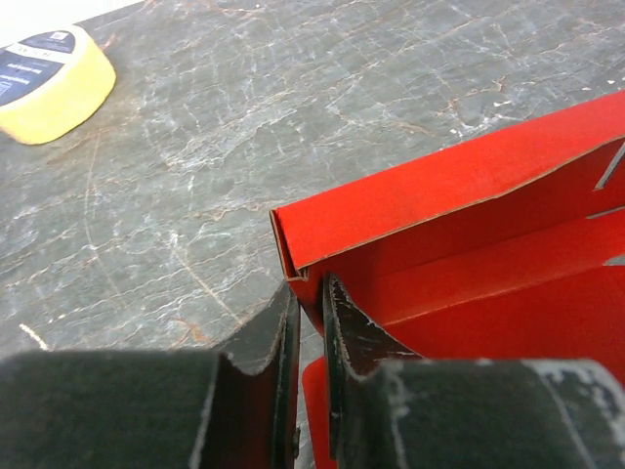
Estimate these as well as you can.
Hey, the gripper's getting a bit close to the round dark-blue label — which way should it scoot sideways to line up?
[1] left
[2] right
1

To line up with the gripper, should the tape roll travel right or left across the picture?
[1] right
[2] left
1

